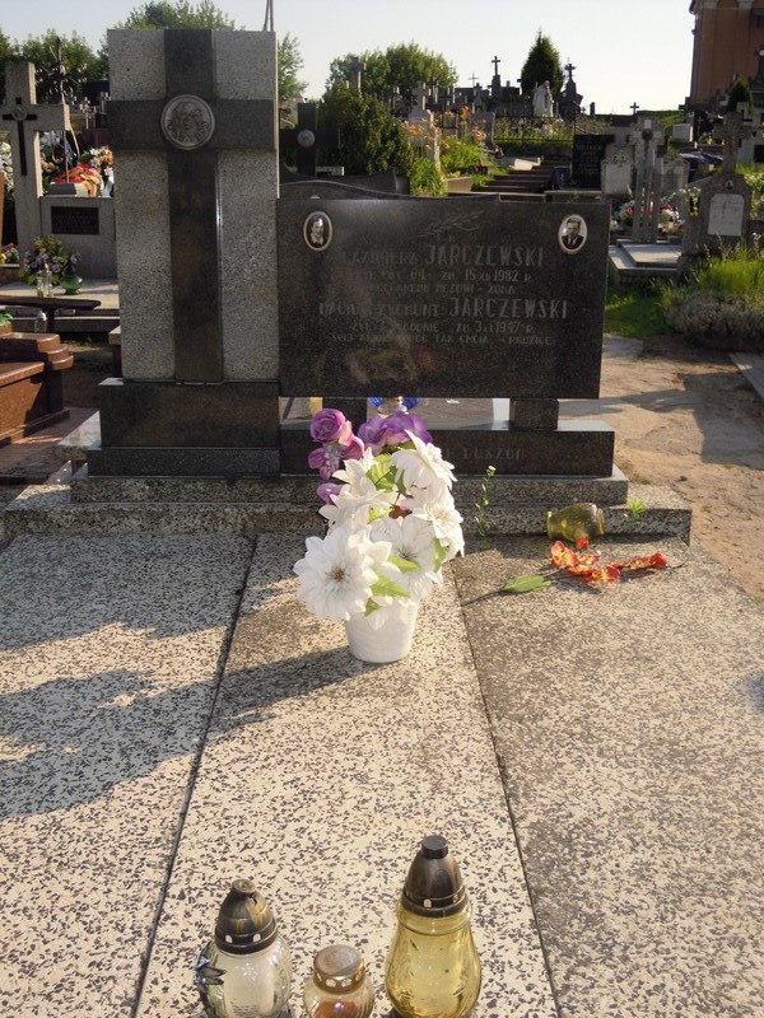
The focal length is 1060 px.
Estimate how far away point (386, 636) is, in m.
2.463
